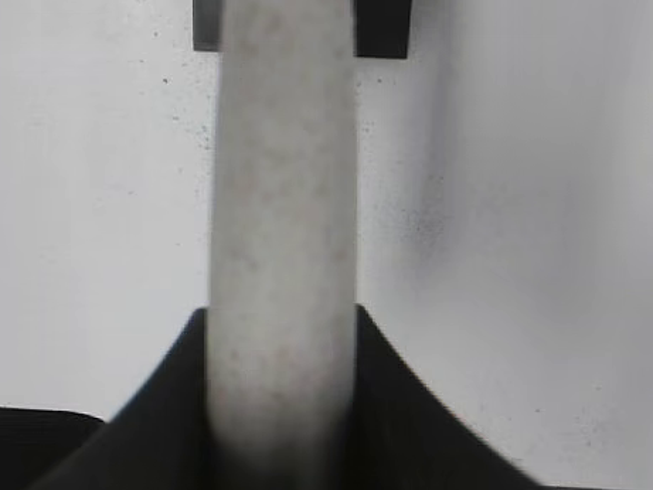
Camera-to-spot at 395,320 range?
29.4 centimetres
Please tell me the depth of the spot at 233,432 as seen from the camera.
8.2 centimetres
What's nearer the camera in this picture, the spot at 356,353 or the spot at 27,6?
the spot at 356,353
